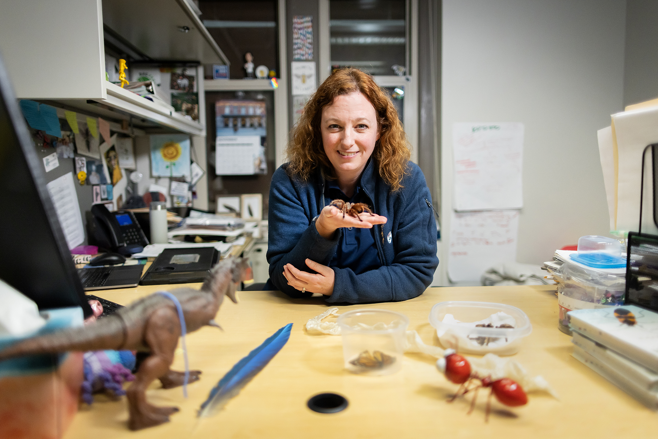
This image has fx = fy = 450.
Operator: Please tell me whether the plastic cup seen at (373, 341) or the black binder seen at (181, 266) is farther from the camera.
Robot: The black binder.
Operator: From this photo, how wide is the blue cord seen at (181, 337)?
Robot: 5 mm.
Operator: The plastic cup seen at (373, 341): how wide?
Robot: 102 mm.
